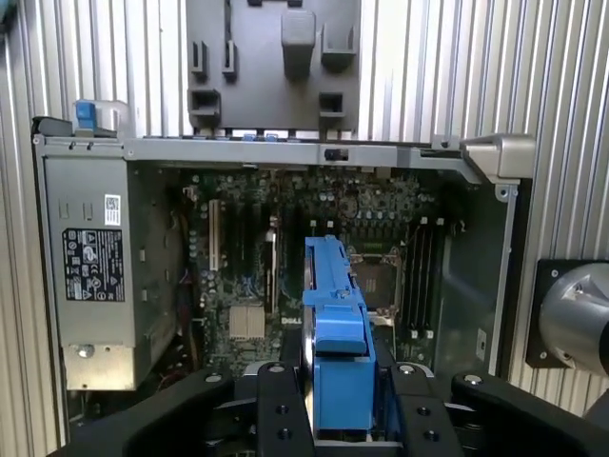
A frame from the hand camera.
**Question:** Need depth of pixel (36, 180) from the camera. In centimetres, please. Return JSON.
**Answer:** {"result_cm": 30}

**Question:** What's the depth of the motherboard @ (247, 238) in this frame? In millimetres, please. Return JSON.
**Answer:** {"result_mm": 466}

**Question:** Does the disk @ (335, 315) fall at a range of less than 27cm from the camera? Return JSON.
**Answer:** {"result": true}

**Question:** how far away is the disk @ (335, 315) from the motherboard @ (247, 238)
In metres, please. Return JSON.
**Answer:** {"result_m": 0.34}

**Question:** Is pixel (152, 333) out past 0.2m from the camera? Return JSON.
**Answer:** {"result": true}

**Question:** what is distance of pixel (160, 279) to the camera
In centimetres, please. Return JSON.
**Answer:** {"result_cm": 39}

